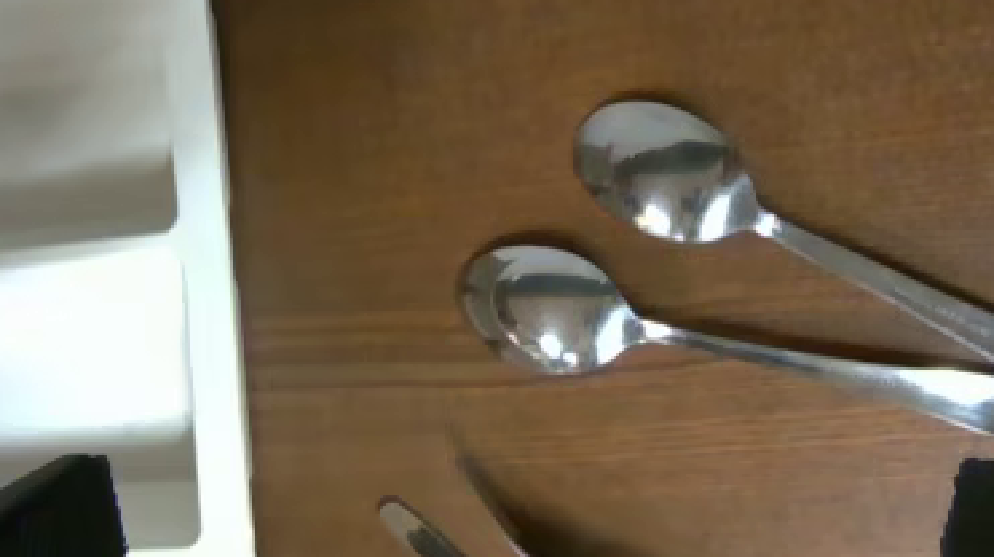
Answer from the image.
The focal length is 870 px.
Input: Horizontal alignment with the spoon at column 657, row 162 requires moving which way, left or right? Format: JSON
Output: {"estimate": "right"}
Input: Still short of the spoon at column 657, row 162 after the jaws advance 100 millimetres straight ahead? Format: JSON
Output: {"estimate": true}
